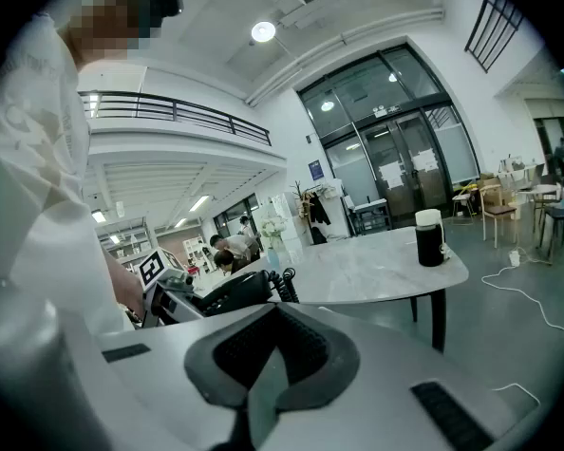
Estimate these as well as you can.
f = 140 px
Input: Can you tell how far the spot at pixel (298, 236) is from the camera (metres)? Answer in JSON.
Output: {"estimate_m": 3.203}
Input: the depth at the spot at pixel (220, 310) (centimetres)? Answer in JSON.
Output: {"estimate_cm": 19.2}
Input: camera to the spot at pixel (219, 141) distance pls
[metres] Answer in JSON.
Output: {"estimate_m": 2.146}
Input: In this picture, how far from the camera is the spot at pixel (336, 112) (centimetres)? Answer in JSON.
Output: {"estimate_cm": 279.1}
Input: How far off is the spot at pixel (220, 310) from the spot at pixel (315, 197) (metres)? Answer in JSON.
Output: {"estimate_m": 3.103}
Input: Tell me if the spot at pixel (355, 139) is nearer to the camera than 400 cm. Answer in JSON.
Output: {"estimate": true}
